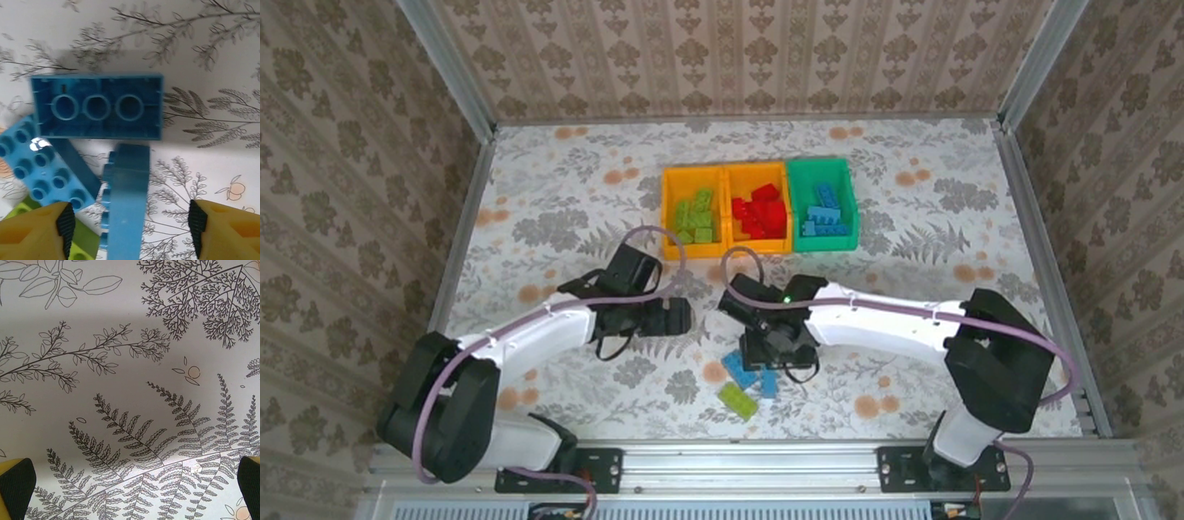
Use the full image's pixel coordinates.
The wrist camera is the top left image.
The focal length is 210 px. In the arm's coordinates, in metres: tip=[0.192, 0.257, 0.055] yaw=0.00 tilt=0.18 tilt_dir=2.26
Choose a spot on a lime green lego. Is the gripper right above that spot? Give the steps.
Lime green lego: at (81, 244)
Where the gripper would land: (134, 192)
Offset right in the picture ≈ -0.038 m
Offset up in the picture ≈ -0.054 m
Picture right, in the arm's axes = (cos(yaw), sin(yaw)) = (cos(0.00), sin(0.00)) = (1.000, 0.000)
Picture up, in the arm's axes = (-sin(yaw), cos(yaw)) = (0.000, 1.000)
Move = offset right × picture right + offset up × picture up = -0.038 × (1.000, 0.000) + (-0.054) × (0.000, 1.000) = (-0.038, -0.054) m
Goal = tip + move = (0.192, 0.257) + (-0.038, -0.054) = (0.154, 0.203) m
Length of the move = √((-0.038)² + (-0.054)²) = 0.066 m
Lined up (within 0.02 m)? 0.066 ≥ 0.02, so no
